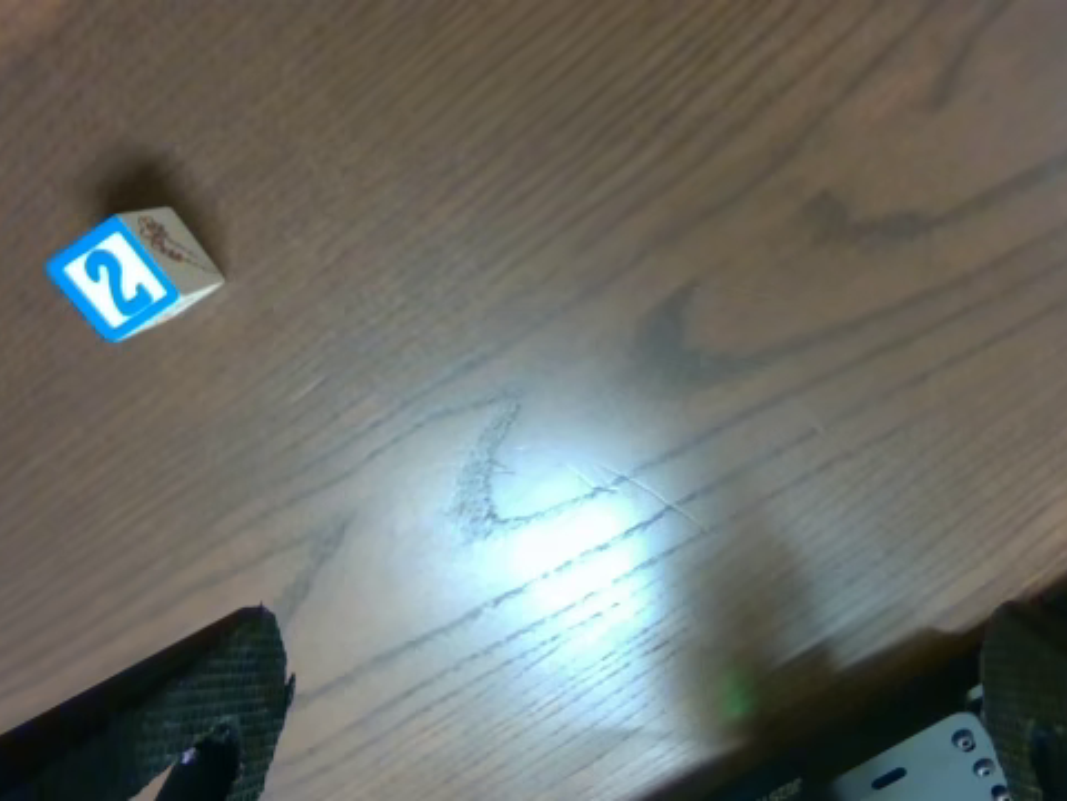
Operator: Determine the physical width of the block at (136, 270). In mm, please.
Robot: 41 mm
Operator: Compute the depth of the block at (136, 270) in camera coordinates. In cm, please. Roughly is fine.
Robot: 22 cm
